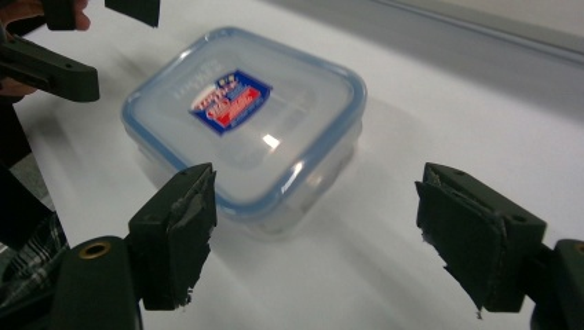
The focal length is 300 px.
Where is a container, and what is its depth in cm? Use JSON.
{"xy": [248, 117], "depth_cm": 14.3}
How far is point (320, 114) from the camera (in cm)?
13.5
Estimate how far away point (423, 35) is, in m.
0.220
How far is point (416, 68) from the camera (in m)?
0.206
